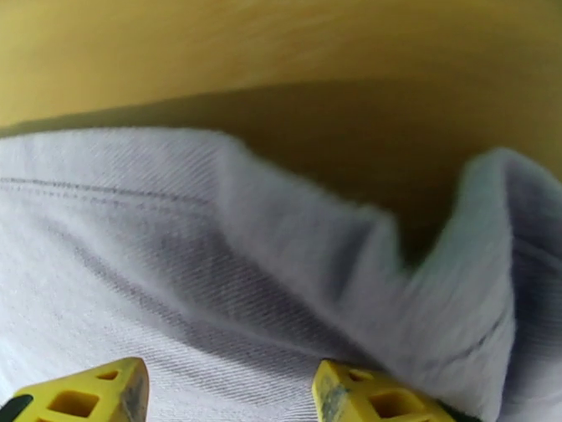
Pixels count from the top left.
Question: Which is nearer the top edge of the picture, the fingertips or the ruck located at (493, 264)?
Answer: the ruck located at (493, 264)

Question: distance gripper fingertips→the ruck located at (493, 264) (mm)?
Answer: roughly 69 mm

